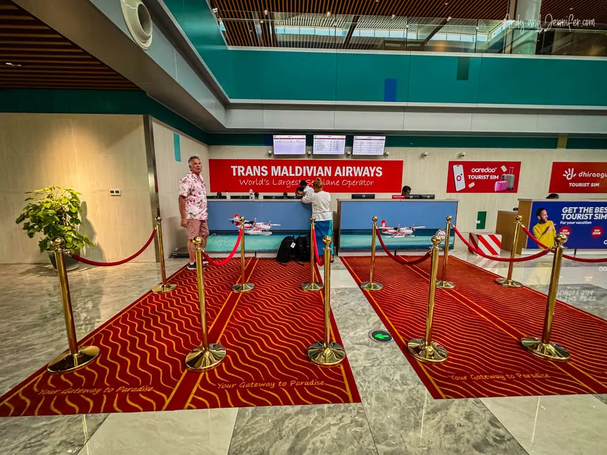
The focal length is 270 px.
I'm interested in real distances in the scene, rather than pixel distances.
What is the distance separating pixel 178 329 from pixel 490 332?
3141 mm

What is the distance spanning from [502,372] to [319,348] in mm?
1436

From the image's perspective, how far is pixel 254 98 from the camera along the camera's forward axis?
6.44 metres

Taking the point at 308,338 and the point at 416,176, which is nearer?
the point at 308,338

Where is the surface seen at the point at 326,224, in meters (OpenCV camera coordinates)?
(0.39, -0.05, 4.63)

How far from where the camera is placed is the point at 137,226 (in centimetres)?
484

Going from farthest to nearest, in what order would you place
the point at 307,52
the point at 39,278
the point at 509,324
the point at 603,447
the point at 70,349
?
the point at 307,52
the point at 39,278
the point at 509,324
the point at 70,349
the point at 603,447

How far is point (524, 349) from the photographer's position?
241 centimetres

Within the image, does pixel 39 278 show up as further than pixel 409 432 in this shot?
Yes

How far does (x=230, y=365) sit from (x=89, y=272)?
3.78 metres

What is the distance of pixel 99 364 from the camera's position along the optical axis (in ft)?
7.19

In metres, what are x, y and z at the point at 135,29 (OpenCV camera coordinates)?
(-1.55, -1.83, 2.48)

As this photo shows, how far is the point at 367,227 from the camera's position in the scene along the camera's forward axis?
5.50m

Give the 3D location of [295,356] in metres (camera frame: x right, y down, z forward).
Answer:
(-0.07, 1.09, 2.28)

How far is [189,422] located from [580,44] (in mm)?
10650

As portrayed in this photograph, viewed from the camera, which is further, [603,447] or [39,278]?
[39,278]

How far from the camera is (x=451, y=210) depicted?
18.1ft

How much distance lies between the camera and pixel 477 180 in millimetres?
7719

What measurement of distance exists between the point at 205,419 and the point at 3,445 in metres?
1.08

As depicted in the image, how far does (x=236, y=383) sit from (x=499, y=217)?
6.66 metres

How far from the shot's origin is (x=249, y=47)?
249 inches

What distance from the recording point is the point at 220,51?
5.35 meters

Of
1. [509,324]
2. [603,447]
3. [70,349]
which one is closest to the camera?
[603,447]
